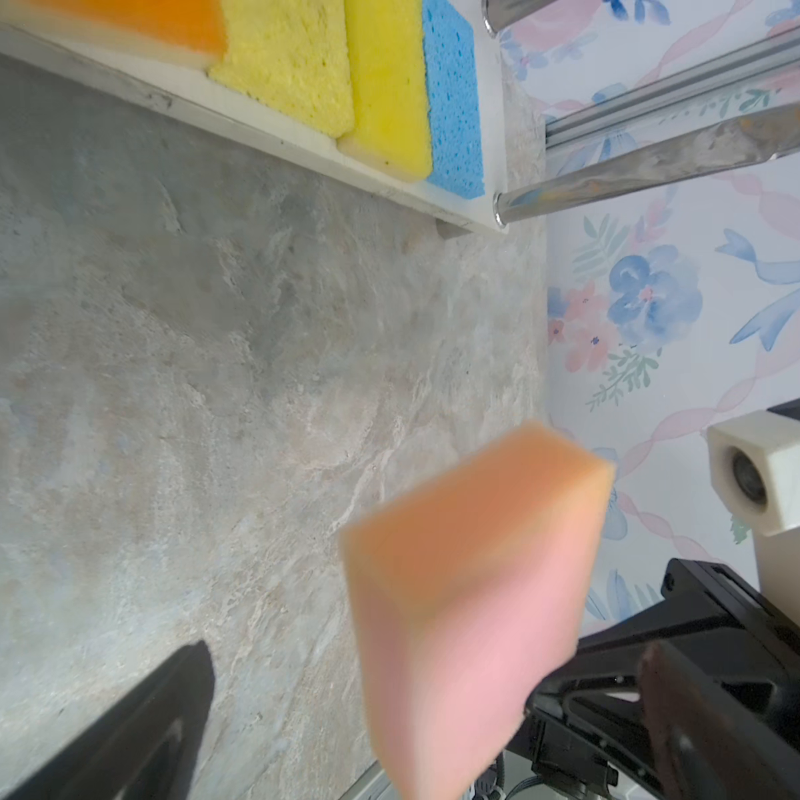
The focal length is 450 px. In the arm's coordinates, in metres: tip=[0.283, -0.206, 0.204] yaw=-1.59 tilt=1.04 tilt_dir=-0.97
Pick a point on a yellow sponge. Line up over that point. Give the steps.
Yellow sponge: at (286, 65)
Spot straight below the gripper: (73, 546)
Error right in the picture ≈ 0.046 m
Error up in the picture ≈ 0.205 m
Picture right, in the arm's axes = (cos(yaw), sin(yaw)) = (cos(-1.59), sin(-1.59)) = (-0.019, -1.000)
Picture up, in the arm's axes = (-sin(yaw), cos(yaw)) = (1.000, -0.019)
Move = error right × picture right + error up × picture up = 0.046 × (-0.019, -1.000) + 0.205 × (1.000, -0.019) = (0.204, -0.050) m
New position = tip + move = (0.283, -0.206) + (0.204, -0.050) = (0.487, -0.256) m
Length of the move = √(0.204² + (-0.050)²) = 0.210 m
Lined up already (within 0.02 m)? 0.210 ≥ 0.02, so no
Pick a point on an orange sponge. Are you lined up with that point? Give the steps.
Orange sponge: at (491, 618)
Spot straight below the gripper: (73, 546)
Error right in the picture ≈ 0.028 m
Error up in the picture ≈ 0.002 m
Picture right, in the arm's axes = (cos(yaw), sin(yaw)) = (cos(-1.59), sin(-1.59)) = (-0.019, -1.000)
Picture up, in the arm's axes = (-sin(yaw), cos(yaw)) = (1.000, -0.019)
Move = error right × picture right + error up × picture up = 0.028 × (-0.019, -1.000) + 0.002 × (1.000, -0.019) = (0.001, -0.028) m
New position = tip + move = (0.283, -0.206) + (0.001, -0.028) = (0.284, -0.234) m
Length of the move = √(0.001² + (-0.028)²) = 0.028 m
Lined up (within 0.02 m)? 0.028 ≥ 0.02, so no
